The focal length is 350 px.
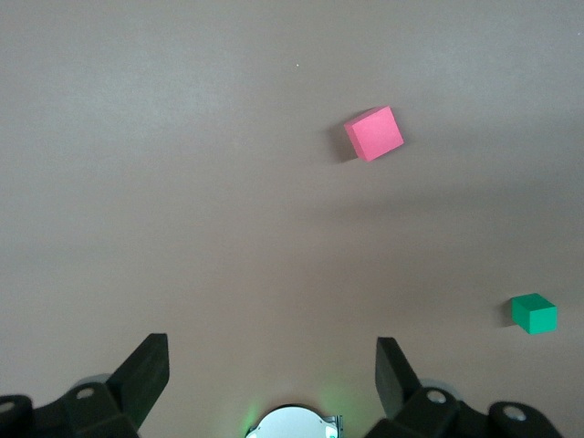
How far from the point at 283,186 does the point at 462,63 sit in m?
0.337

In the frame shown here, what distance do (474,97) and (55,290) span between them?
0.780 metres

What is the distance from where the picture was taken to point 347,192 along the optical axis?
592 mm

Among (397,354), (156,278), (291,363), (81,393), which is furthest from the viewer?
(291,363)

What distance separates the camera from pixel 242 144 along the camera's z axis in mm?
562

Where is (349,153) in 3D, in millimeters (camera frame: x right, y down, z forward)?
(89, -112, 574)

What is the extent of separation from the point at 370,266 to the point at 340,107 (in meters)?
0.280

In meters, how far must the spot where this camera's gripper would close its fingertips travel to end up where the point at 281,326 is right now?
0.515

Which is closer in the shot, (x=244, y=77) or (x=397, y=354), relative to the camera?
(x=397, y=354)

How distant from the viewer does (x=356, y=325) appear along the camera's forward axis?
0.669 m

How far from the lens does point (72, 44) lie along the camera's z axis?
50.9cm

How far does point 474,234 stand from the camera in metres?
0.626

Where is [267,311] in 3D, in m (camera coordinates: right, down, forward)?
(-0.050, 0.163, 0.651)

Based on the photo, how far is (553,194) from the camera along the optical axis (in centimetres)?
61.2

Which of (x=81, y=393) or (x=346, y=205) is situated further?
(x=346, y=205)

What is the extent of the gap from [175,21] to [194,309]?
47.0cm

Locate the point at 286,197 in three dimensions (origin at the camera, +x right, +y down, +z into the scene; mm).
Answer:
(-13, -42, 591)

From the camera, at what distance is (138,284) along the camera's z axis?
62.4 cm

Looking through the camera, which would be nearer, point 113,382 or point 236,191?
point 113,382

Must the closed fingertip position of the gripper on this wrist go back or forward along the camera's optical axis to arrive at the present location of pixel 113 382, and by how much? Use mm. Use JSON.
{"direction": "back", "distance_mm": 48}

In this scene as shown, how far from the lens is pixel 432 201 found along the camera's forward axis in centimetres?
60.4

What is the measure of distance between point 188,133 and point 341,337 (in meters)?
0.457

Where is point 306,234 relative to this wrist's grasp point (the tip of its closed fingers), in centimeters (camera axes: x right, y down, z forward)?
(3.0, -4.1, 44.7)

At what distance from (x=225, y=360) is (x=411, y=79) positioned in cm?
59.5

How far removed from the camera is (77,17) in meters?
0.499

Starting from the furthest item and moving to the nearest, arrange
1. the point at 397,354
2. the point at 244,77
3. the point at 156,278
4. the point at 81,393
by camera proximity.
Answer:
the point at 156,278
the point at 244,77
the point at 397,354
the point at 81,393

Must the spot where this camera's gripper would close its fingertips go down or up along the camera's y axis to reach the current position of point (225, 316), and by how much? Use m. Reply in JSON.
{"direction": "down", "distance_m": 0.109}
